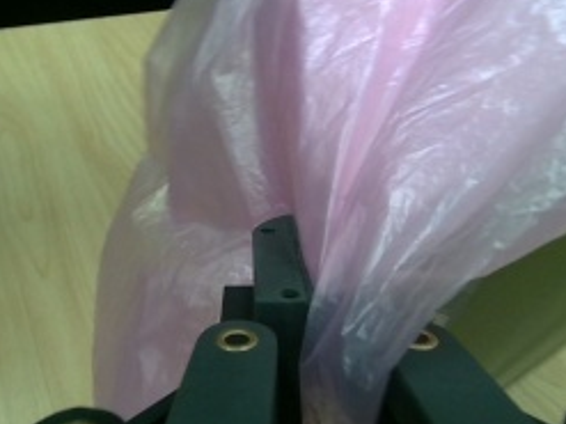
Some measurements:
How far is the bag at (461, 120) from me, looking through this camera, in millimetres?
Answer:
80 mm.
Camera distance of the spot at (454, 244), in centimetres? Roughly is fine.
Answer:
7 cm.
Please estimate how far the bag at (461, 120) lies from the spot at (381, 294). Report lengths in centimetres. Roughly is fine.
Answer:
3 cm.
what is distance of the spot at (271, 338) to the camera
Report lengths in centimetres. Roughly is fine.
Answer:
7 cm.
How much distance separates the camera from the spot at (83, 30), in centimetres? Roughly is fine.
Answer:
49 cm.
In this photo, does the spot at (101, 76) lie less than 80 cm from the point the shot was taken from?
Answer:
Yes.
